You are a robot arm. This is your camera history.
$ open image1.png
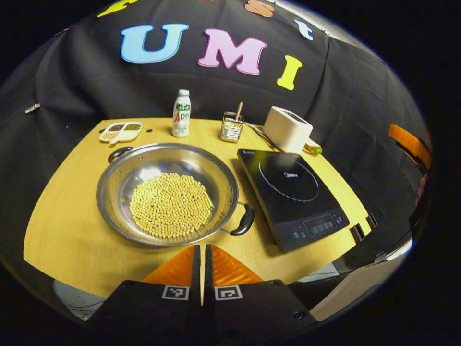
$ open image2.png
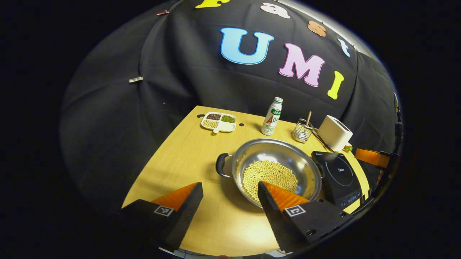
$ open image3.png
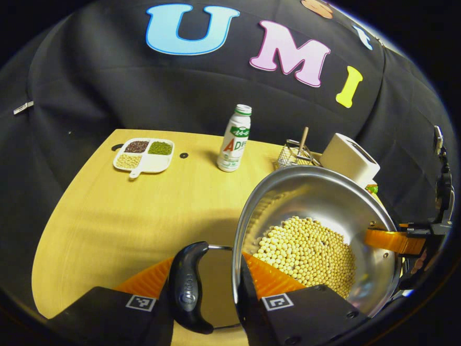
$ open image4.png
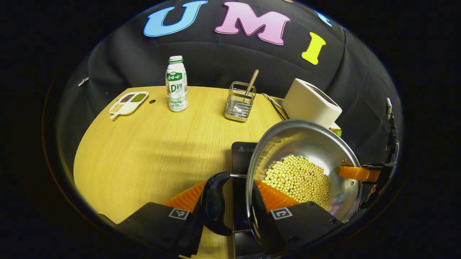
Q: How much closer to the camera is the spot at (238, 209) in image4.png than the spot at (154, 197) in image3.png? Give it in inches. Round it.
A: 8 in
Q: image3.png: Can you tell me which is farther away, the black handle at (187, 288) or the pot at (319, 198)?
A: The pot
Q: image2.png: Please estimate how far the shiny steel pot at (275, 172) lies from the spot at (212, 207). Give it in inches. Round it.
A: 9 in
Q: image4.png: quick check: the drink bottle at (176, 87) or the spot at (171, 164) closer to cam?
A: The spot at (171, 164)
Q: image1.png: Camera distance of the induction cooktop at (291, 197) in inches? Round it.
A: 14 in
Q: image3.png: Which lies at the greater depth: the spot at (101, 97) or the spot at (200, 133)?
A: The spot at (200, 133)
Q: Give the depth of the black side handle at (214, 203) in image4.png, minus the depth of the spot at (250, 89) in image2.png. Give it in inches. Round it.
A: -24 in
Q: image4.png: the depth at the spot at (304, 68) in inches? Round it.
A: 20 in
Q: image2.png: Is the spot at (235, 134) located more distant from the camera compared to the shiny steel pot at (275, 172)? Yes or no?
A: Yes
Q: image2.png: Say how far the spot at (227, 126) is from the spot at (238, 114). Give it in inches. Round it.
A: 8 in
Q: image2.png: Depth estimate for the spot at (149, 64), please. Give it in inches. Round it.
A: 19 in
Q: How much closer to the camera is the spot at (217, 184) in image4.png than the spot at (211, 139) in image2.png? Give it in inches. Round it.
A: 13 in
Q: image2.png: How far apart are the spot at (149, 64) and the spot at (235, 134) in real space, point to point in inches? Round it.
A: 29 in
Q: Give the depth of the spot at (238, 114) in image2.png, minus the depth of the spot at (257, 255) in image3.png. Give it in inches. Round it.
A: 20 in
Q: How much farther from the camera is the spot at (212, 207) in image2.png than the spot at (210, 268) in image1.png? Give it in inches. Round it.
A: 5 in
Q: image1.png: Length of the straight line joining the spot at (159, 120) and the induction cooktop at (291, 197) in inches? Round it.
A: 27 in
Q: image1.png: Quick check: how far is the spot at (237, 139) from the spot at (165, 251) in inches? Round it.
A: 20 in
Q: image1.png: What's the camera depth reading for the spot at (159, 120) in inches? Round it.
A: 26 in
